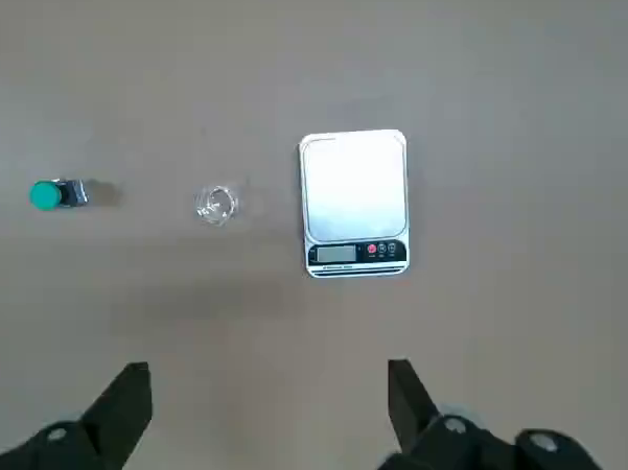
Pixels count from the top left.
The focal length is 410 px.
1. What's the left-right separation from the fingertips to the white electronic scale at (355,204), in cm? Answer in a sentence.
The horizontal offset in the image from the tool tip to the white electronic scale at (355,204) is 9.1 centimeters to the right.
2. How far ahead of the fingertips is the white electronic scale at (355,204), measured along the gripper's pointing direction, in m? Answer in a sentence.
Along where the gripper points, the separation between its tips and the white electronic scale at (355,204) is 0.412 meters.
